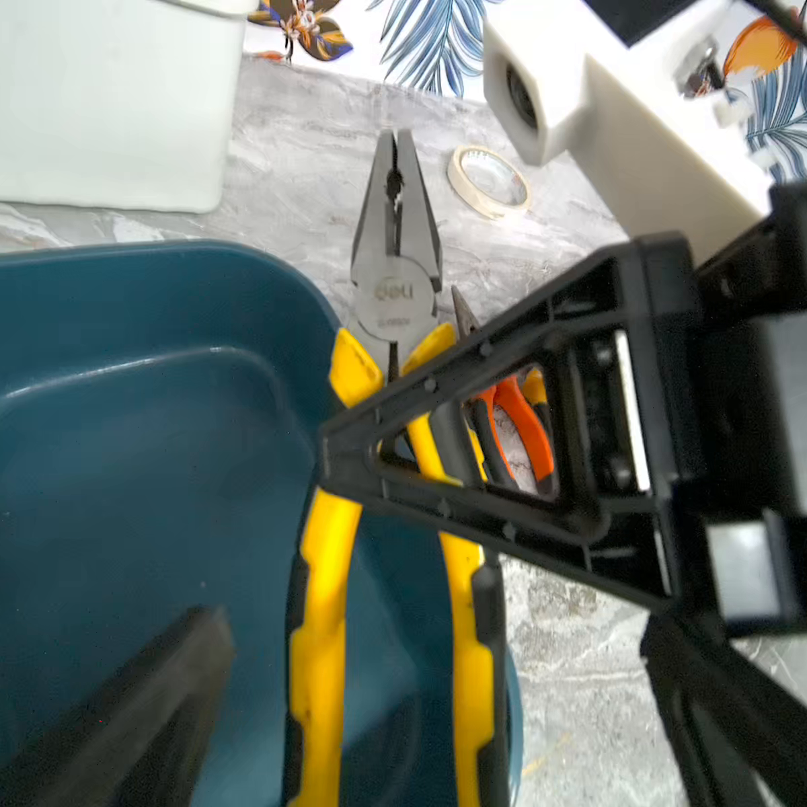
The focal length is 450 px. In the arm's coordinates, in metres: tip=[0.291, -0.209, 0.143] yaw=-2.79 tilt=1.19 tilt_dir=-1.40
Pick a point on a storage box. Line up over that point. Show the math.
Storage box: at (79, 454)
Spot straight below the gripper: (311, 699)
Error right in the picture ≈ -0.114 m
Error up in the picture ≈ 0.079 m
Picture right, in the arm's axes = (cos(yaw), sin(yaw)) = (cos(-2.79), sin(-2.79)) = (-0.939, -0.344)
Picture up, in the arm's axes = (-sin(yaw), cos(yaw)) = (0.344, -0.939)
Move = error right × picture right + error up × picture up = -0.114 × (-0.939, -0.344) + 0.079 × (0.344, -0.939) = (0.134, -0.035) m
New position = tip + move = (0.291, -0.209) + (0.134, -0.035) = (0.425, -0.244) m
Length of the move = √(0.134² + (-0.035)²) = 0.138 m
Lined up already (within 0.02 m)? 0.138 ≥ 0.02, so no
